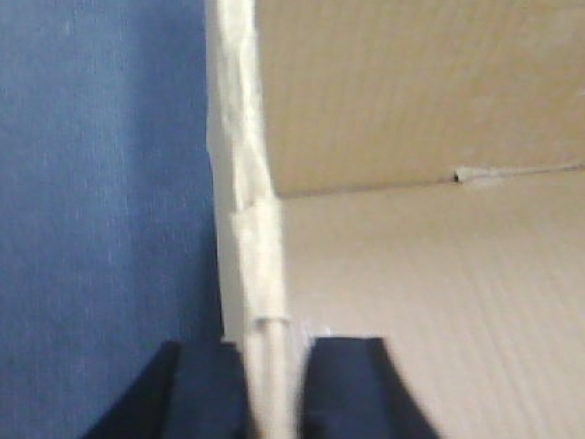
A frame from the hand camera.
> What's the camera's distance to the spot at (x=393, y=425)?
0.084 m.
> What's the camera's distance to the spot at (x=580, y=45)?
0.296 m.
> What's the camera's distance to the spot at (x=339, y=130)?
0.305 m.
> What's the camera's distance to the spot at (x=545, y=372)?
0.315 m.
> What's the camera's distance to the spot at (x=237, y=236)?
0.101 m.
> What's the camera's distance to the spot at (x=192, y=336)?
0.344 m.
